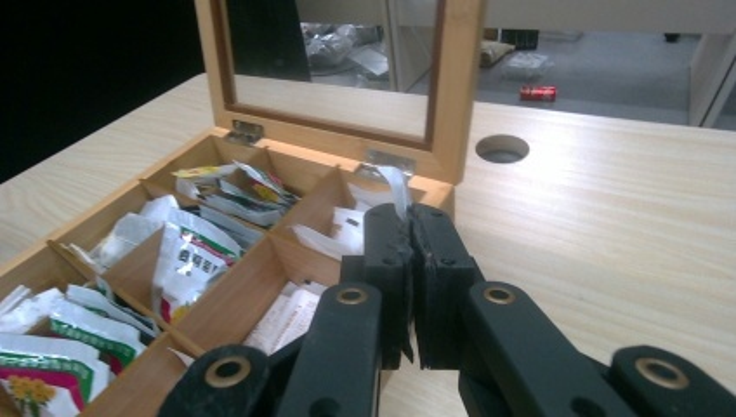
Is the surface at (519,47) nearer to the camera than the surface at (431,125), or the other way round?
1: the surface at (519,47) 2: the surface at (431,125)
2
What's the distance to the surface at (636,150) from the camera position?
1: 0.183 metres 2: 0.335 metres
2
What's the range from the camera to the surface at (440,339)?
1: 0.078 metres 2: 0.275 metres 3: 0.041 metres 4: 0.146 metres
1
